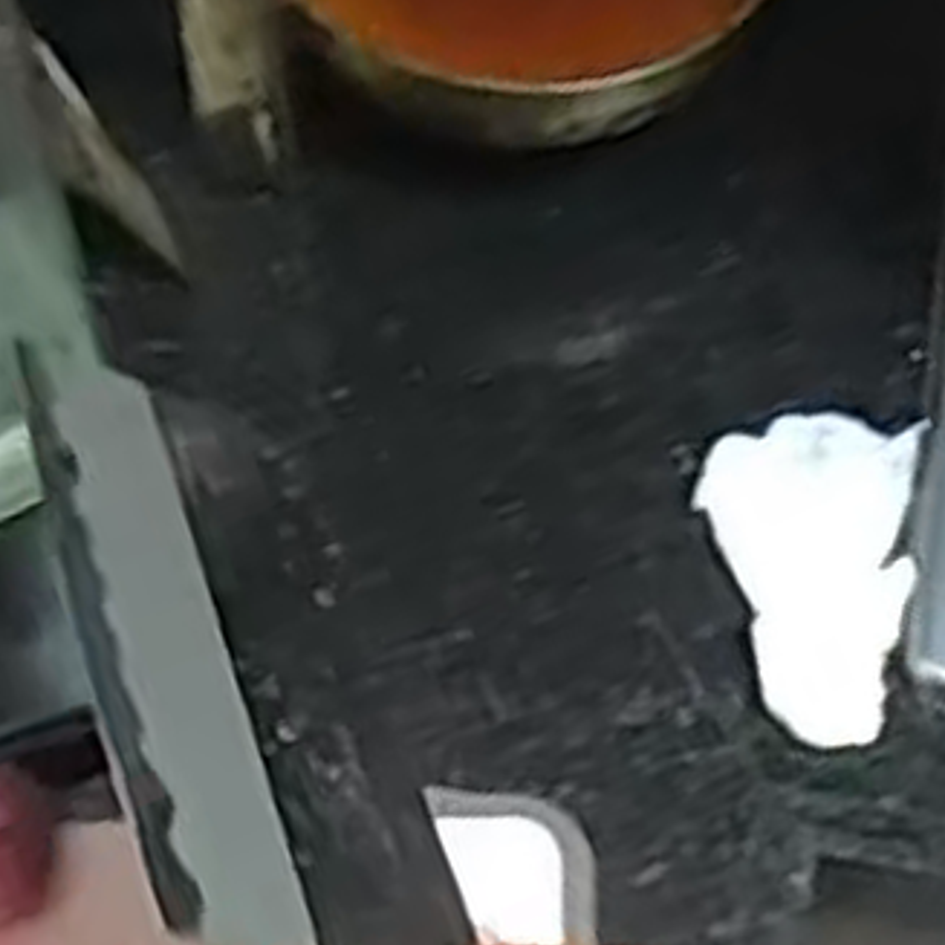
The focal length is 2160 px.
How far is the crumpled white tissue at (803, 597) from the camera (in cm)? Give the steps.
Edge pixels: (809, 413), (809, 747)
Physical size ~ 9.9 cm
Size in pixels = 747 - 413 = 334 px
Depth = focal length * physical size / size in pixels = 2160 * 9.9 / 334 = 64.0 cm
